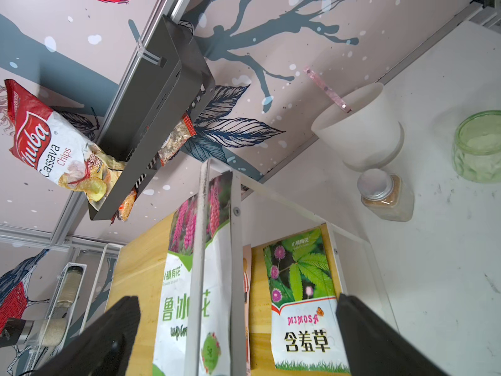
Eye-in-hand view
Measured against the white cup, the seed bag @ (172, 326) falls to the left in the image.
Shifting the white cup @ (364, 135) onto where the smaller packet @ (182, 132) is means going, along the camera's axes, 28.5 centimeters to the left, 0.5 centimeters up and 0.4 centimeters forward.
To get to the spot where the smaller packet @ (182, 132) is, the jar @ (387, 196) should go, by the camera's axes, 29.8 centimeters to the left, 9.3 centimeters up and 3.6 centimeters forward.
toward the smaller packet, the camera-relative depth direction for the seed bag @ (172, 326): farther
Vertical direction in the photo, the seed bag @ (172, 326) to the smaller packet: up.
